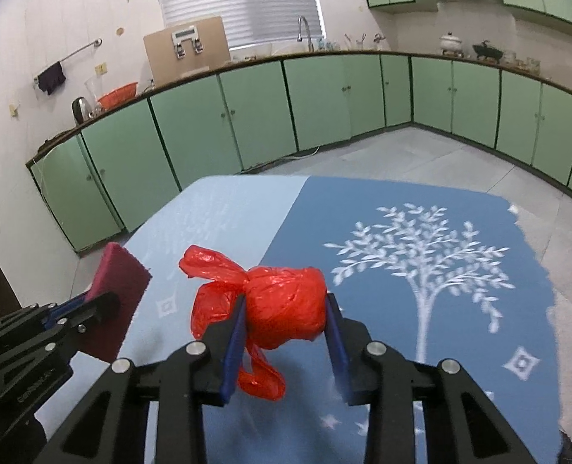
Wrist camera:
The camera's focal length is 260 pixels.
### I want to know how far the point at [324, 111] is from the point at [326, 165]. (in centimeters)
44.4 cm.

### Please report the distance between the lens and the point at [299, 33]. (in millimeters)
1710 mm.

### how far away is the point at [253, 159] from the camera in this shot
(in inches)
66.0 in.

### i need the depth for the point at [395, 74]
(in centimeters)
180.3 cm.

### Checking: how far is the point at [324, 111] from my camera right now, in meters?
1.707 m.

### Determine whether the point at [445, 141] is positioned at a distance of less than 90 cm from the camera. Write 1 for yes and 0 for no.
0

